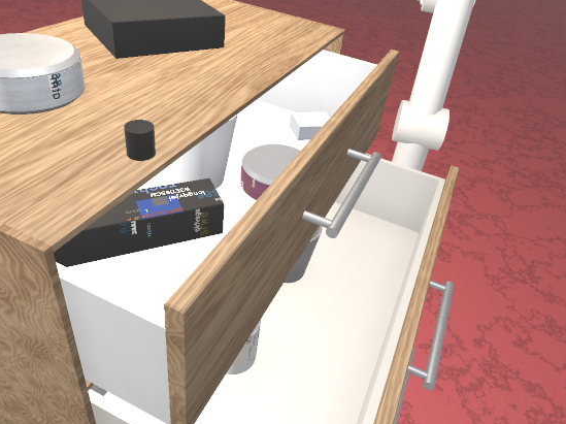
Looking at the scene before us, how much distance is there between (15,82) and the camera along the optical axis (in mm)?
327

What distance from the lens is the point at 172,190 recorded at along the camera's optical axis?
45.0cm

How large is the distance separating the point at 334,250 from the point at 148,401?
0.401 m

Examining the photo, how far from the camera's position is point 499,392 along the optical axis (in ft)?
2.249

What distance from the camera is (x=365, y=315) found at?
23.00 inches

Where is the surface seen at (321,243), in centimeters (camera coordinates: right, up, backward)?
(5.8, -4.7, -67.9)

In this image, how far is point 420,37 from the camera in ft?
6.807

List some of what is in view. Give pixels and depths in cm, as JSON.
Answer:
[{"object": "can", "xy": [21, 72], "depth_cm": 32.7}, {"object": "cylinder", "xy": [139, 139], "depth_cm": 30.7}, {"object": "box", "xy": [152, 22], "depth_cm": 44.5}, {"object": "block", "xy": [307, 124], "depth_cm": 63.0}]

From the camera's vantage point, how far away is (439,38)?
823mm

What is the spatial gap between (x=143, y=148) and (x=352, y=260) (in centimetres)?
41.3

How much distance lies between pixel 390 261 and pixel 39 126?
0.488m

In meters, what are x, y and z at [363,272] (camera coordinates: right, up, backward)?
(0.114, -0.085, -0.642)

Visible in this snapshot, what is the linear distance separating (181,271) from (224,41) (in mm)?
257

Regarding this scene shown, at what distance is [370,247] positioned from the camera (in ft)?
2.250

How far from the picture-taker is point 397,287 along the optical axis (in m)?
0.628
